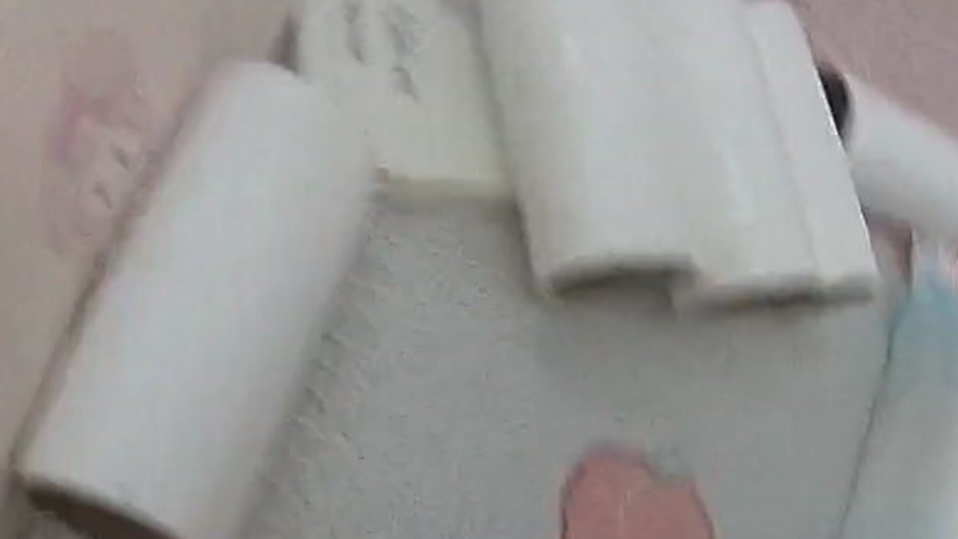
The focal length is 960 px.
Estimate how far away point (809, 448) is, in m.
0.302
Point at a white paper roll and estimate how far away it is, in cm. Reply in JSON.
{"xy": [175, 394], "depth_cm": 17.8}
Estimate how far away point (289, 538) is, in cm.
21.4
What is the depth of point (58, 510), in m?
0.187
